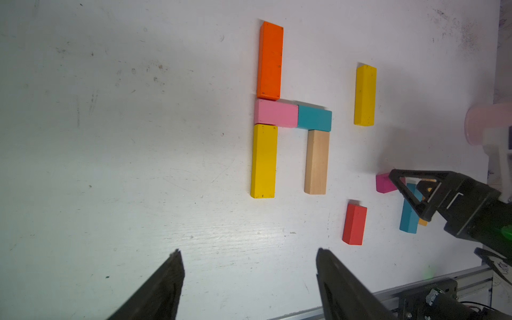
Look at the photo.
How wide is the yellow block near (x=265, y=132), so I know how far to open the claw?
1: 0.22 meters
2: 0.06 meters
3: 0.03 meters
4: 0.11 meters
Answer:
3: 0.03 meters
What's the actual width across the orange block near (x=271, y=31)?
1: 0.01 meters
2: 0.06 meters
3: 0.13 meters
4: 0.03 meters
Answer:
4: 0.03 meters
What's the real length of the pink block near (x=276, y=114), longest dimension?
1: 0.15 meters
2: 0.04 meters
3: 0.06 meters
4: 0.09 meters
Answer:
3: 0.06 meters
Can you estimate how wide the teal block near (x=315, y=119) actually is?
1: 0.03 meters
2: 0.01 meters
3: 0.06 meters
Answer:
1: 0.03 meters
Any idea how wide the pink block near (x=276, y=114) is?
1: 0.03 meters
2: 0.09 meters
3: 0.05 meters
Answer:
1: 0.03 meters
